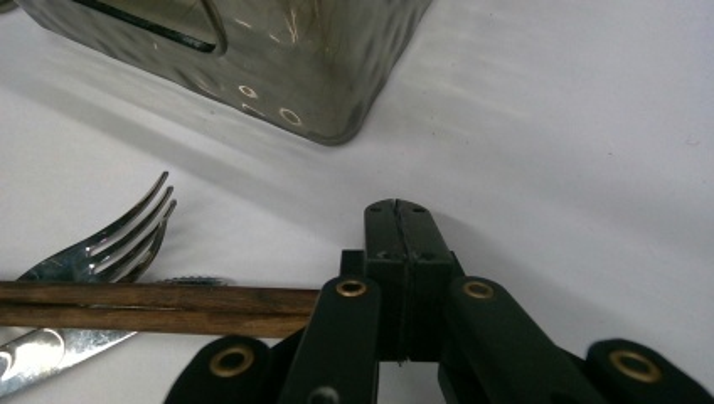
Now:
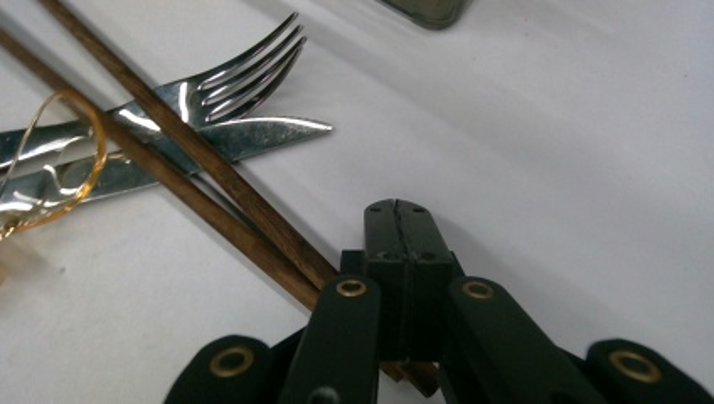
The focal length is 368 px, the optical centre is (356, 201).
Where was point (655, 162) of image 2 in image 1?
[593, 261]
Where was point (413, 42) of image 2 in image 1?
[313, 164]
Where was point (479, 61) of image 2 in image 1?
[385, 173]
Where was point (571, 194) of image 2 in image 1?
hidden
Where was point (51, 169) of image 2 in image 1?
out of view
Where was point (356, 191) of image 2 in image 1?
hidden
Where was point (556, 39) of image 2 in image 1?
[466, 134]
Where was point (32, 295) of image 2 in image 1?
out of view
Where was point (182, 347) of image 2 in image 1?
out of view
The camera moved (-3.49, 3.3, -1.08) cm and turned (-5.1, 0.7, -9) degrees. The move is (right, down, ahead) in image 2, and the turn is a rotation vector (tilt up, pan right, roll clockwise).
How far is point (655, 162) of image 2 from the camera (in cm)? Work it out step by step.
In image 1: (593, 261)
Lens distortion: small
Corrected for the turn = (593, 261) rotated by (5.1, -0.7, 9) degrees = (574, 263)
Disparity in y = 263 − 162 = 101 px
Pixels from centre = 263 − 201 = 62 px
Depth = (focal length × move down − pixels from centre × move ahead) ÷ disparity = (368 × 3.3 − 62 × (-1.08)) ÷ 101 = (1214.4 − (-66.96)) ÷ 101 = 1281.36 ÷ 101 = 12.7 cm
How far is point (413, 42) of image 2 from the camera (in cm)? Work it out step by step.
In image 1: (313, 164)
Lens distortion: small
Corrected for the turn = (313, 164) rotated by (5.1, -0.7, 9) degrees = (317, 124)
Disparity in x = 317 − 413 = -96 px
Pixels from centre = 317 − 356 = -39 px
Depth = (focal length × move right − pixels from centre × move ahead) ÷ disparity = (368 × (-3.49) − (-39) × (-1.08)) ÷ (-96) = (-1284.32 − 42.12) ÷ (-96) = -1326.44 ÷ (-96) = 13.8 cm
